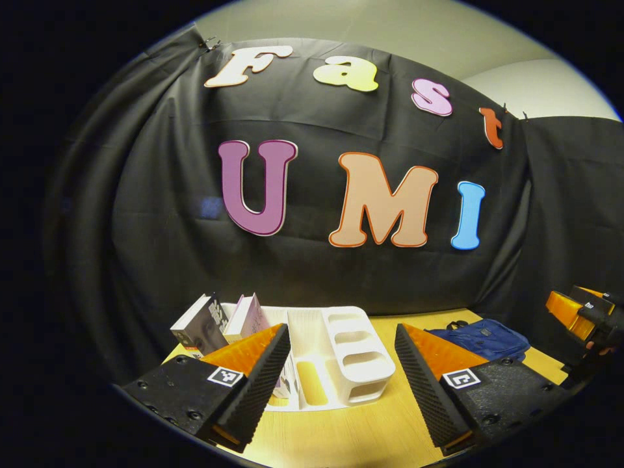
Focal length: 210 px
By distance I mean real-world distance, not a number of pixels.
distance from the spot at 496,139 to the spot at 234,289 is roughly 1185 mm
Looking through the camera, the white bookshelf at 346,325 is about 397 mm away.
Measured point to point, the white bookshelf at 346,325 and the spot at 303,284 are 256 mm apart.
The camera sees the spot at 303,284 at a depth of 632 mm.
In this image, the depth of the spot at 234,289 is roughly 633 mm.
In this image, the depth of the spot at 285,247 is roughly 596 mm.
